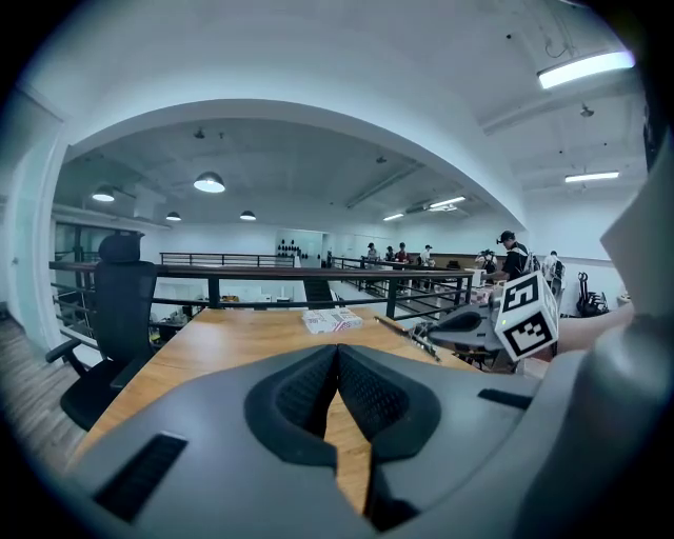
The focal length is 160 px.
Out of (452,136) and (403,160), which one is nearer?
(452,136)

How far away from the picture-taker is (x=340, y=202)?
6860mm

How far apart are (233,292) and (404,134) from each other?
7243 mm

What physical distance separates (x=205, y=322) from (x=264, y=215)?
21.254 feet

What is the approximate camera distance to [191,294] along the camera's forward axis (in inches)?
206.11

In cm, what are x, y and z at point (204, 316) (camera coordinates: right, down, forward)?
(-68.1, 24.8, 65.9)

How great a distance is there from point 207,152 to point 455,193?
7.856 m

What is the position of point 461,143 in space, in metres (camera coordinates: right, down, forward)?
(1.798, -1.813, 1.613)

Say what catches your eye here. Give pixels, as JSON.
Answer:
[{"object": "clip", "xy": [403, 335]}]

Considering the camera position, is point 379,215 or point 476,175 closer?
point 476,175

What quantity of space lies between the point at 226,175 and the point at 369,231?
5989mm

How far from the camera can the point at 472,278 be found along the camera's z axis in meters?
1.830

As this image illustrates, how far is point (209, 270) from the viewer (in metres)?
0.833

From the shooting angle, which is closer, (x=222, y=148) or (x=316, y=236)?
(x=222, y=148)

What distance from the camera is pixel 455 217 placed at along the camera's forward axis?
5221 millimetres

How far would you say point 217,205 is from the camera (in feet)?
17.189

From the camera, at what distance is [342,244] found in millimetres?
6956

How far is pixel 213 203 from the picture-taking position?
202.62 inches
